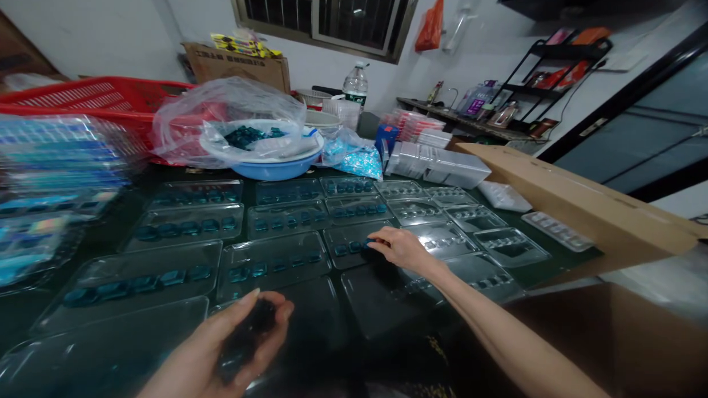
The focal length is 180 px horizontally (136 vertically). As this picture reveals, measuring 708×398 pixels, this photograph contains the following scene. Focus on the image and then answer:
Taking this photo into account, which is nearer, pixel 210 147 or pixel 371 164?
pixel 210 147

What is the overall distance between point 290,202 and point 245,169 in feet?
0.557

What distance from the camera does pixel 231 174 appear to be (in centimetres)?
49.6

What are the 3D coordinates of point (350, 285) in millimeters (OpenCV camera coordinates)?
(-5, 181, 290)

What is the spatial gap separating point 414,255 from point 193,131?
48.2 centimetres

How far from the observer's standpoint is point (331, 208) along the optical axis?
43.1 cm

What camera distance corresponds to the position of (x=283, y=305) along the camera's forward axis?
18.9 centimetres

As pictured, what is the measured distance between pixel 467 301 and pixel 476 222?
12.10 inches

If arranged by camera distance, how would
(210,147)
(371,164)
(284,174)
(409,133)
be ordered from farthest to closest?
(409,133), (371,164), (284,174), (210,147)

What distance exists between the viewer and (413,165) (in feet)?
1.881

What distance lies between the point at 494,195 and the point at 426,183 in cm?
21.9

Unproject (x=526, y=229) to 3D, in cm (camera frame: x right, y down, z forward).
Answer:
(47.1, 11.2, 47.1)

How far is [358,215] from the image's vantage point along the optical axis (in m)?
0.423

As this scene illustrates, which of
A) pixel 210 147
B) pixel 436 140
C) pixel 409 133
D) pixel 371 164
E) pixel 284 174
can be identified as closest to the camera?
pixel 210 147

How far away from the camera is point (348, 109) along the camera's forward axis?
0.811 meters

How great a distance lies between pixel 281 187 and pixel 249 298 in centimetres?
36.1

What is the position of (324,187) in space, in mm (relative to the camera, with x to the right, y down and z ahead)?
(-80, -41, 500)

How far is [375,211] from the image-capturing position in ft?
1.460

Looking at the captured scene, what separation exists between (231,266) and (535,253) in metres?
0.624

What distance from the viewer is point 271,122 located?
51.4cm

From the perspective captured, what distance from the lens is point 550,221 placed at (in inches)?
20.17
